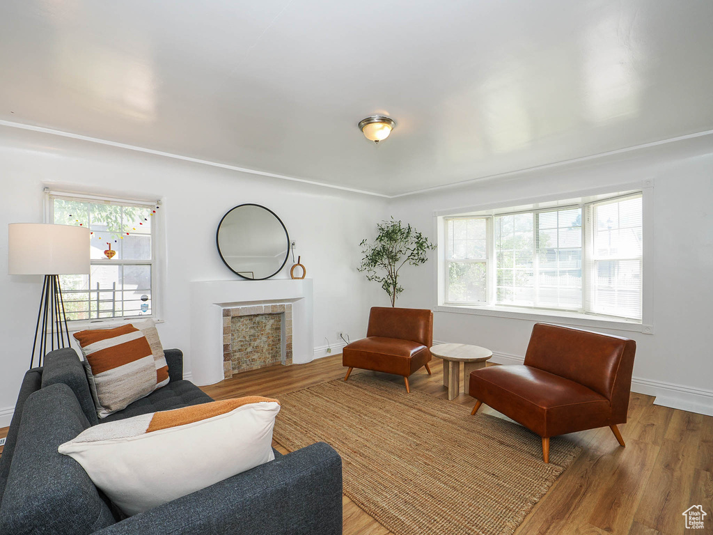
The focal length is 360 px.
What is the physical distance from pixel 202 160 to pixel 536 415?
12.5ft

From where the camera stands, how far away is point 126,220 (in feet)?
12.2

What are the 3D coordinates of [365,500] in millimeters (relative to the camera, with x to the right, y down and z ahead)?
(53, 1316, 2029)

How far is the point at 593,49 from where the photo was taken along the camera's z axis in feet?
6.33

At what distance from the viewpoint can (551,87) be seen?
2.34 m

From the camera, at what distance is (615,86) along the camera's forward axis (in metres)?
2.32

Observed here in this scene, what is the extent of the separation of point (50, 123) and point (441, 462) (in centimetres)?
383

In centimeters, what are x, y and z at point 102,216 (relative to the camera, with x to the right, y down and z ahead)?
(-253, -50, 357)

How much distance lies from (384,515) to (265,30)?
8.39 ft

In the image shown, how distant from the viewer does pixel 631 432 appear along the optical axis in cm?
282

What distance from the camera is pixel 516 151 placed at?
3574 millimetres

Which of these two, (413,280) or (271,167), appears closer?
(271,167)

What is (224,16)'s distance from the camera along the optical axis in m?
1.67

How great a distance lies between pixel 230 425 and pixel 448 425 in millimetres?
2350

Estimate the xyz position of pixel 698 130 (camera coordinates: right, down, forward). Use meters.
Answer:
(2.89, -1.16, 3.04)

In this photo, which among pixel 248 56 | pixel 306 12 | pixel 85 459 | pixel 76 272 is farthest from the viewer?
pixel 76 272

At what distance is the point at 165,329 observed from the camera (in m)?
3.88

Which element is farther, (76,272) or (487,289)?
(487,289)

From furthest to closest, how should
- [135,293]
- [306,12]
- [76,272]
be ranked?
[135,293] → [76,272] → [306,12]

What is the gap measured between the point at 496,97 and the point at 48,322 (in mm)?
4116

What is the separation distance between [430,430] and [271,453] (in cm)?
199

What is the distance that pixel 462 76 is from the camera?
220 centimetres

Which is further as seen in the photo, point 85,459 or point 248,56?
point 248,56
